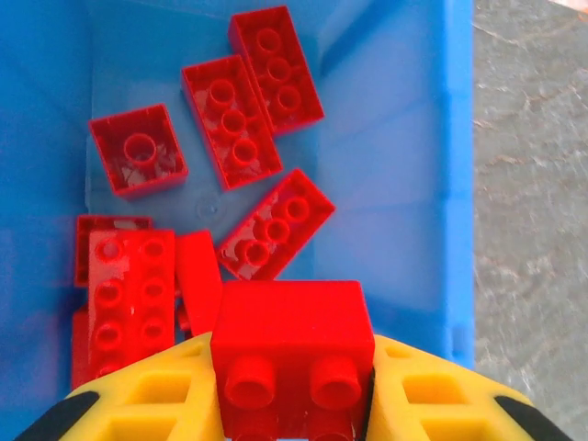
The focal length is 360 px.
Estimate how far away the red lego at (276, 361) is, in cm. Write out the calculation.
Real span: about 3.0 cm
Edges: (213, 361), (372, 361)
Span in the image = 372 - 213 = 159 px
Depth = focal length * real span / span in the image = 360 * 3.0 / 159 = 6.8 cm
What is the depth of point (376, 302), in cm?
15.5
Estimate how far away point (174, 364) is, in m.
0.073
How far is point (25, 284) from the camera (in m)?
0.116
